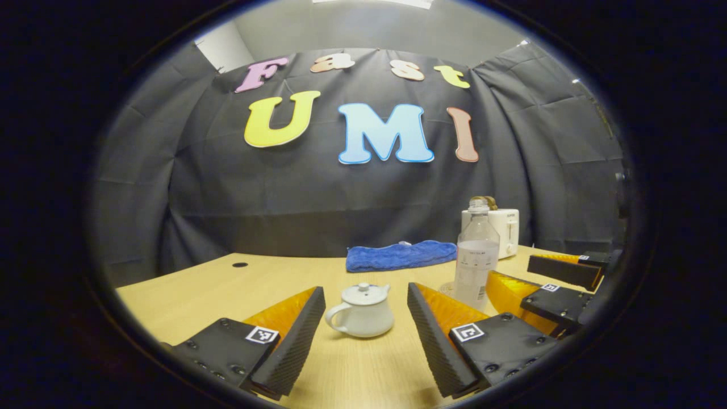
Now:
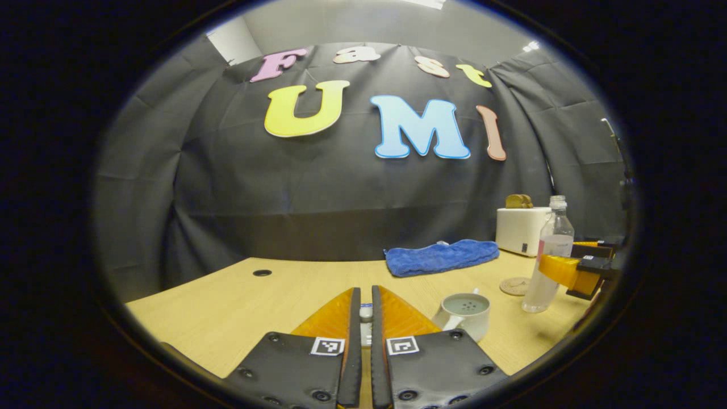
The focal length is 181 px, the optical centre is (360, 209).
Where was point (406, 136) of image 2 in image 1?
[369, 142]
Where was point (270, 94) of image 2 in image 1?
[251, 106]
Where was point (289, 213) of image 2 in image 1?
[265, 214]
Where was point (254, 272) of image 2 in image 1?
[233, 264]
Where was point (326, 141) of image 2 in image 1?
[297, 149]
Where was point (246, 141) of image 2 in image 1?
[229, 150]
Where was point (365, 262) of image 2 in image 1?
[330, 259]
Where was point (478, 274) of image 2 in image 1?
[425, 274]
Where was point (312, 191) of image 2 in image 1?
[283, 195]
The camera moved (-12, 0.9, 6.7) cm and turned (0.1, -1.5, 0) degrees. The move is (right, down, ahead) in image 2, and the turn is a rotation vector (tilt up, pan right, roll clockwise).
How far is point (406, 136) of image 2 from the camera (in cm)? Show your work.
Same point in image 1: (369, 142)
Lens distortion: too large to triangulate
Estimated depth ≈ 63.1 cm
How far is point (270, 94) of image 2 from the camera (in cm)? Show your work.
Same point in image 1: (251, 106)
Lens distortion: too large to triangulate
Estimated depth ≈ 59.4 cm
